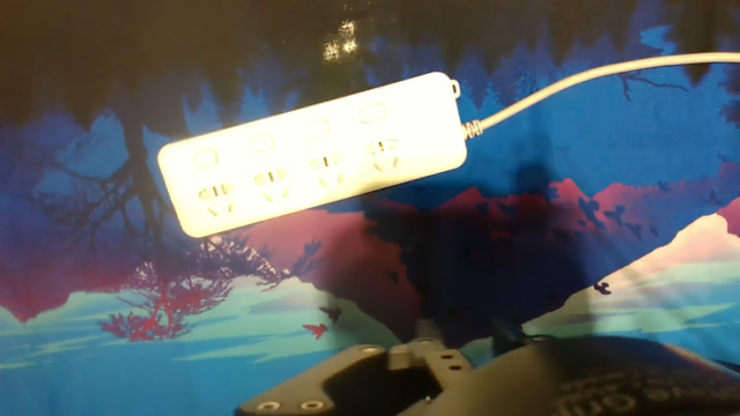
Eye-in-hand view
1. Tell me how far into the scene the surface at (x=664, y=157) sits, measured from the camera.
Approximately 420 mm
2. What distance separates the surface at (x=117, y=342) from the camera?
Approximately 444 mm
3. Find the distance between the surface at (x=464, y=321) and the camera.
Approximately 444 mm
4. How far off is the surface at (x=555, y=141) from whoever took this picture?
Approximately 414 mm
